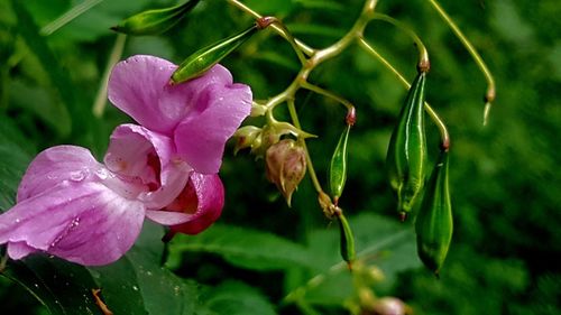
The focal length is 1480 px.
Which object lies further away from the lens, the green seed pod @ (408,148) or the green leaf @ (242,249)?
the green leaf
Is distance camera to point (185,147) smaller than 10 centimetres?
no
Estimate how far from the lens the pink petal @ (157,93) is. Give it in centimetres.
24.8 centimetres
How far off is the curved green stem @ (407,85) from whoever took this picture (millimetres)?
268 millimetres
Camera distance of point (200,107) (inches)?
9.7 inches
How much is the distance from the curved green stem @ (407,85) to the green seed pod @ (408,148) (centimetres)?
2.0 centimetres
